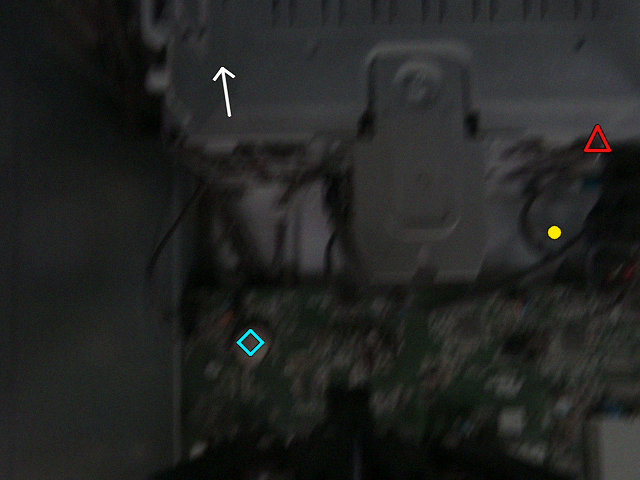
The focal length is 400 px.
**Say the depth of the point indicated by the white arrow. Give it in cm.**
13.5 centimeters.

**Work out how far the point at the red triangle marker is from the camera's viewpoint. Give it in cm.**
15.5 centimeters.

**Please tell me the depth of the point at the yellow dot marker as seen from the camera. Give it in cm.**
23.8 centimeters.

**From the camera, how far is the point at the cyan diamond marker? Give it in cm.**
22.1 centimeters.

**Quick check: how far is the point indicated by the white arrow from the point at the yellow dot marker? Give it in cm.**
21.0 centimeters.

